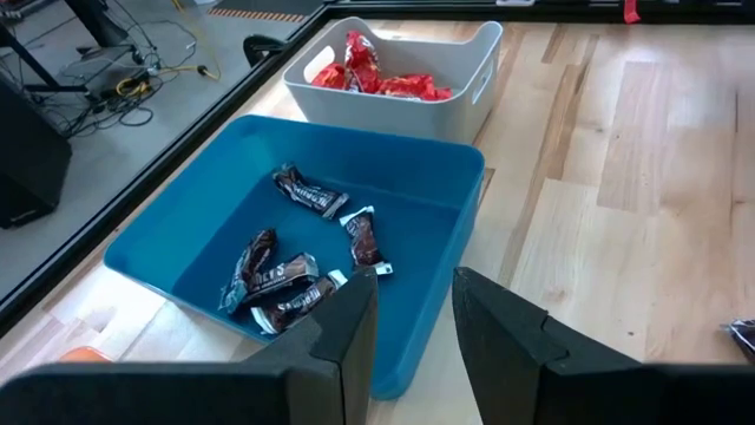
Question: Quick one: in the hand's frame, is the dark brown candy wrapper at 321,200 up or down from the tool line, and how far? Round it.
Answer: Down by 5 cm.

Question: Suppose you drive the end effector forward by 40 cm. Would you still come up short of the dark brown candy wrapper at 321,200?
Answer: No.

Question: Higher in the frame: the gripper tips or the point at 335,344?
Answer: The gripper tips.

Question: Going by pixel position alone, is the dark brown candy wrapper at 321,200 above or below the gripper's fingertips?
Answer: Above.

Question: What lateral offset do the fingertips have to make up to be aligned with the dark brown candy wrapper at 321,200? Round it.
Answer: Left by 7 cm.

